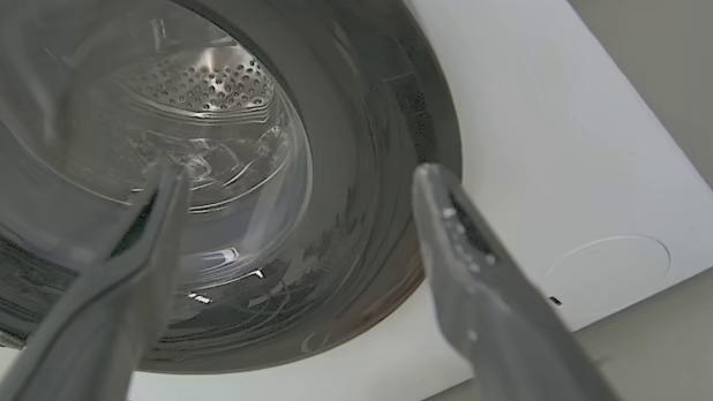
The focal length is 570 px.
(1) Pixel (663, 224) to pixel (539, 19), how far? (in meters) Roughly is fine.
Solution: 0.24 meters
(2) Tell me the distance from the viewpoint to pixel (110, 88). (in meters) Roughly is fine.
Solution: 0.44 meters
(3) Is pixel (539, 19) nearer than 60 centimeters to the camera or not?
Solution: yes
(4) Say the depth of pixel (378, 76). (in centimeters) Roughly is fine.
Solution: 33 centimeters
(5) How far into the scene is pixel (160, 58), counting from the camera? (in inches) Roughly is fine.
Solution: 17 inches
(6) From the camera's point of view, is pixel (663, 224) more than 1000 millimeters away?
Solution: no
